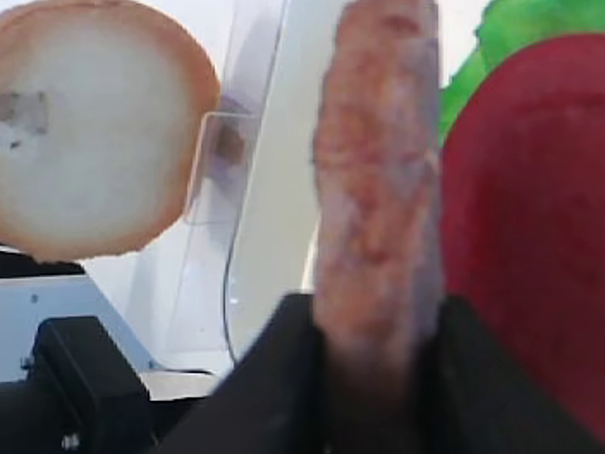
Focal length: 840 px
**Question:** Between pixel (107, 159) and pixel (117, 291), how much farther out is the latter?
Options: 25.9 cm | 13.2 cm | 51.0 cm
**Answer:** 13.2 cm

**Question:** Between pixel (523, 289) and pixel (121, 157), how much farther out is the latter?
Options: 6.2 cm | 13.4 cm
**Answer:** 13.4 cm

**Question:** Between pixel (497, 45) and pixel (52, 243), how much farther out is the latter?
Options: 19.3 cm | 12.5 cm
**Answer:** 12.5 cm

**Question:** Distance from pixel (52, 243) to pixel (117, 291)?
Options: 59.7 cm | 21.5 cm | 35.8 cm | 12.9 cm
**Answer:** 12.9 cm

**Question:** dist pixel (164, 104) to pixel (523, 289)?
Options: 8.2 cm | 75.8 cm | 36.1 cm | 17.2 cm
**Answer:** 17.2 cm

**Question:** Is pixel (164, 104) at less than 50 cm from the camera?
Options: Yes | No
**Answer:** Yes

